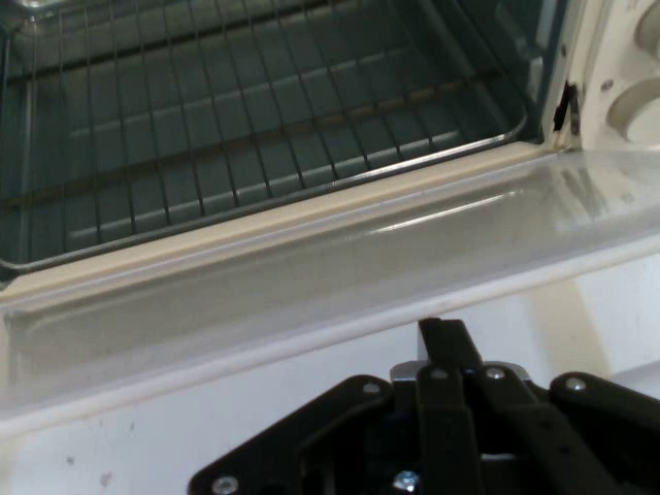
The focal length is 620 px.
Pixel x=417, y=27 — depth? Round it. Around 57 cm
